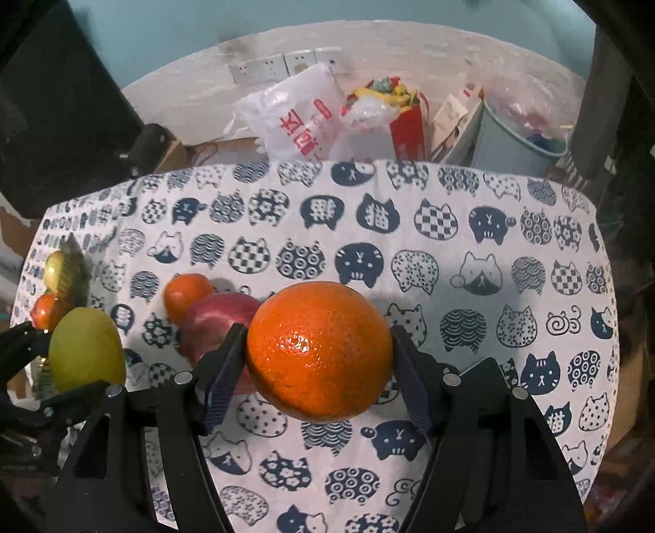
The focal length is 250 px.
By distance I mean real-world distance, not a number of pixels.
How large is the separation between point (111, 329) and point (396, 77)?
2.257 feet

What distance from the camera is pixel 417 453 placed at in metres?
0.14

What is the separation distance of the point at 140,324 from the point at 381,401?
9.23 inches

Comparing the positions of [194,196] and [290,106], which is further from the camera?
[290,106]

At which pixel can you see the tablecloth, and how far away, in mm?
(409, 229), 199 mm

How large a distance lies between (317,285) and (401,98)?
0.57 metres

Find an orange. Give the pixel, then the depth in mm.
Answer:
(319, 351), 89 mm

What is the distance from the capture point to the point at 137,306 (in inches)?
8.14

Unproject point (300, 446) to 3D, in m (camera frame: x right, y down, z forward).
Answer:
(-0.019, 0.135, 0.155)

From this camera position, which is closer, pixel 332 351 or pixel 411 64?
pixel 332 351

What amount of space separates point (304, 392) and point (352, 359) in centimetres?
2.3

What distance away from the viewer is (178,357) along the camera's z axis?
190 mm

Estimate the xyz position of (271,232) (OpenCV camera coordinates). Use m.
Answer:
(-0.049, -0.030, 0.218)

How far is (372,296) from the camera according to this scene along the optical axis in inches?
7.57

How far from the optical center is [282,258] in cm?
21.3

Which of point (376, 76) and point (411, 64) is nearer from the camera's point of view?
point (411, 64)

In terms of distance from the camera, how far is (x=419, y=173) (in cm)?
20.3

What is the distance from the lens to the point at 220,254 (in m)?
0.22

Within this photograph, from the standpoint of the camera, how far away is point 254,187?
0.751 ft
